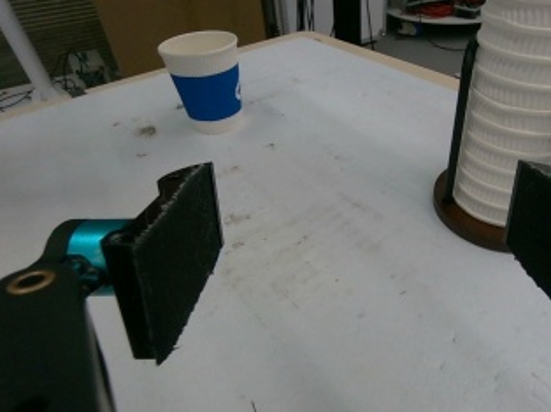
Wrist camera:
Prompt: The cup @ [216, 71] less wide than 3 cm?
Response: no

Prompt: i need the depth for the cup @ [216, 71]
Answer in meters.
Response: 0.381 m

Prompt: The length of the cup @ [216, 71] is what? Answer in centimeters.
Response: 11.2 cm

